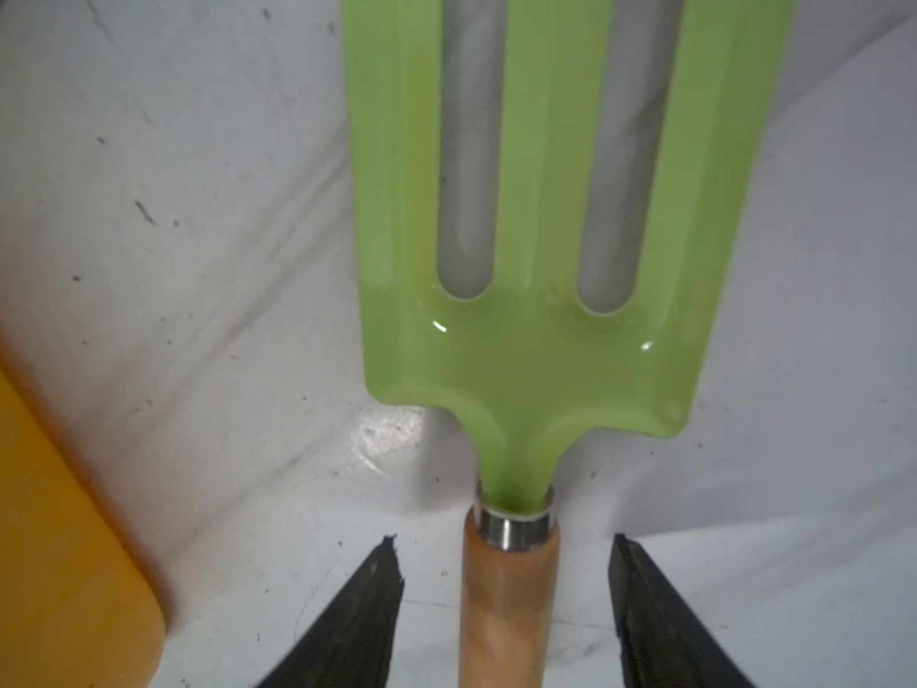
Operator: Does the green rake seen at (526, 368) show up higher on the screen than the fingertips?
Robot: yes
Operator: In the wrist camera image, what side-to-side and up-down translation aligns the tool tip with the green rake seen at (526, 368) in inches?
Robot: 0.1 right and 2.0 up
